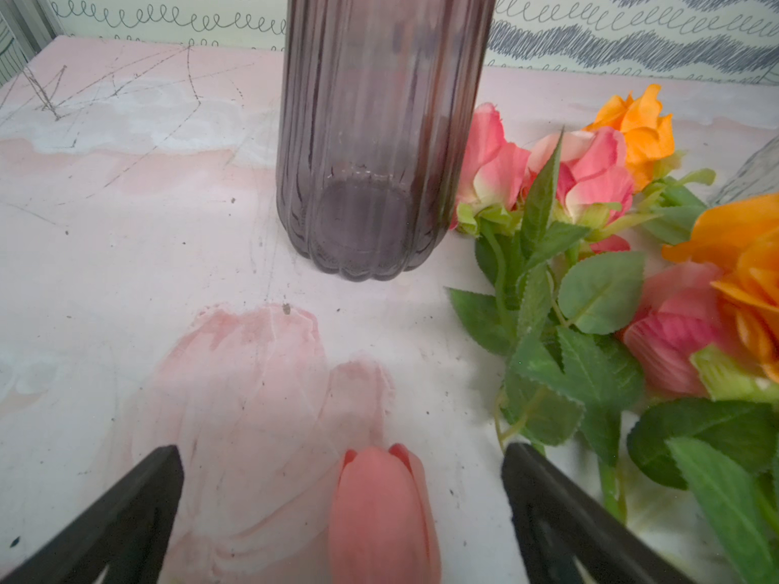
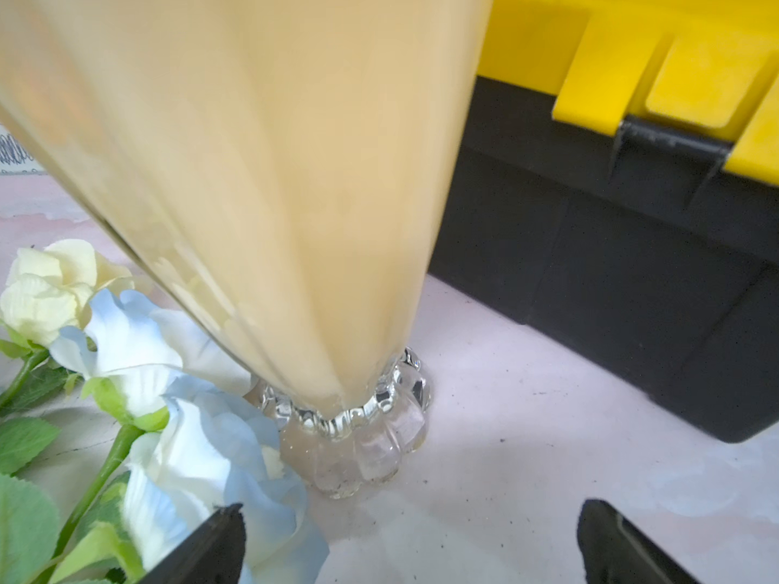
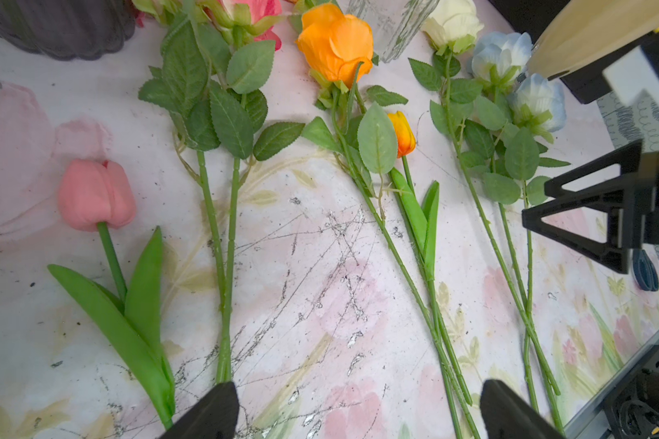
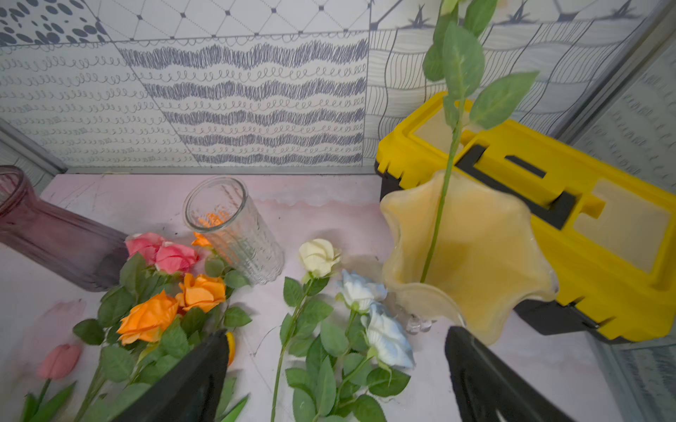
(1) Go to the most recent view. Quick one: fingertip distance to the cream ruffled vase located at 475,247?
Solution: Estimated at 0.235 meters.
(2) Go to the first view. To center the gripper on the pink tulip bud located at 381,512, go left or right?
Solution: Looks like right.
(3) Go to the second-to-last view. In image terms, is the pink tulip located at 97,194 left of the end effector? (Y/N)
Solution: Y
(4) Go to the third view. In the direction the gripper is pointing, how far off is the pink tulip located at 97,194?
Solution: Something like 0.101 meters.
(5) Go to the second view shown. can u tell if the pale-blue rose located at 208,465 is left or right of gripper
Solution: For the pale-blue rose located at 208,465, it's left.
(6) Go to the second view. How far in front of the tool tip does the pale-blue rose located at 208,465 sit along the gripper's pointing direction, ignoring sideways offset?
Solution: 0.023 meters in the pointing direction.
